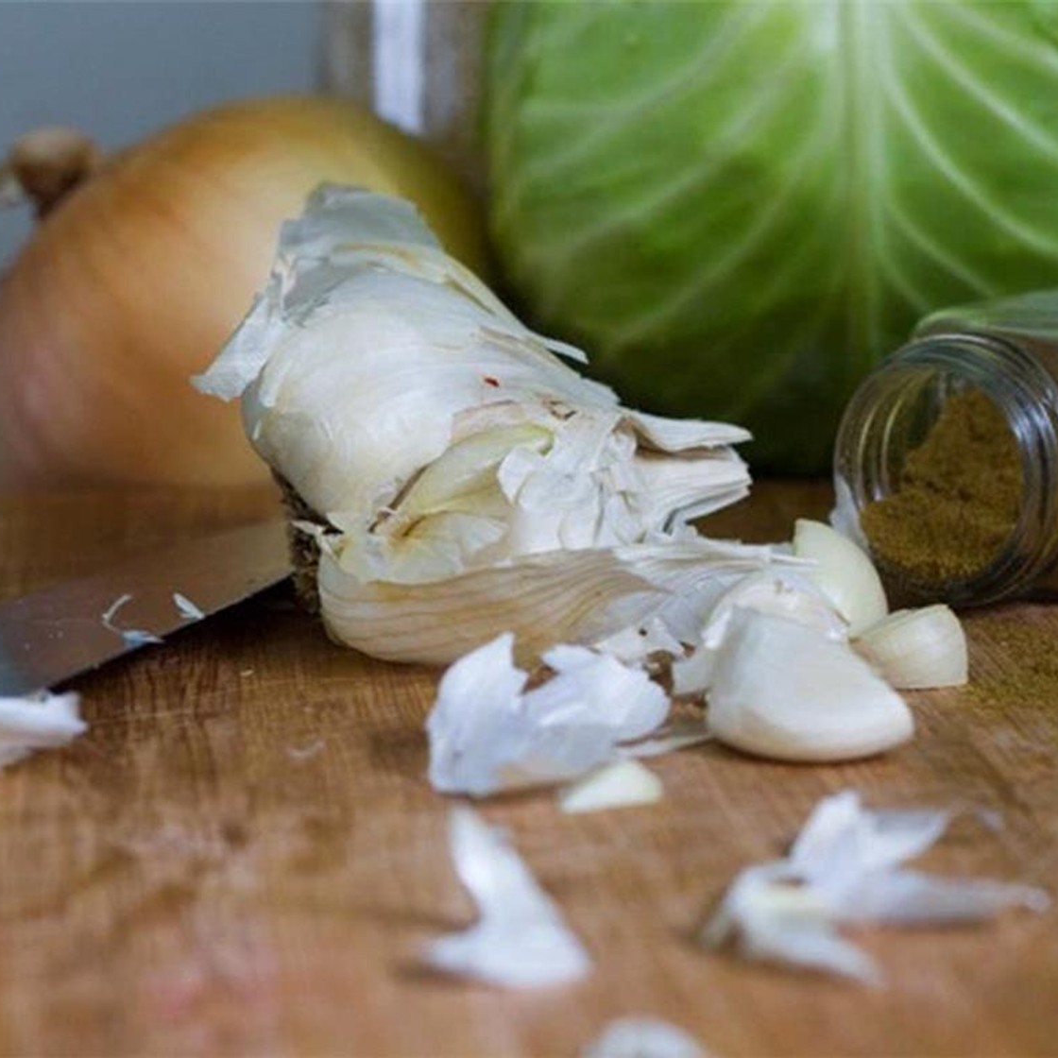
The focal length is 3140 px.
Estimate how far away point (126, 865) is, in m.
0.34
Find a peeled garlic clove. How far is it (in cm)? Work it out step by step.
Location: (798, 695)
Endpoints: (716, 666), (912, 732)
Span in pixels = √((912 - 716)² + (732 - 666)²) = 207 px
Real span ≈ 2.4 cm
Depth = focal length · real span / span in pixels = 3140 · 2.4 / 207 = 36.4 cm
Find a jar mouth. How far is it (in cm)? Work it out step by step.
Location: (979, 523)
Endpoints: (947, 334), (974, 603)
Span in pixels = √((974 - 947)² + (603 - 334)²) = 270 px
Real span ≈ 3.7 cm
Depth = focal length · real span / span in pixels = 3140 · 3.7 / 270 = 43.0 cm
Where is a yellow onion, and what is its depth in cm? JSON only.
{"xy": [160, 285], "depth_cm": 50.1}
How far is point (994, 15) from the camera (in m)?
0.47
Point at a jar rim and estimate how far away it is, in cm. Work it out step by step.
Location: (1027, 423)
Endpoints: (896, 351), (1053, 565)
Span in pixels = √((1053 - 896)² + (565 - 351)²) = 265 px
Real span ≈ 3.5 cm
Depth = focal length · real span / span in pixels = 3140 · 3.5 / 265 = 41.5 cm
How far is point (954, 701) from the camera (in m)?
0.39
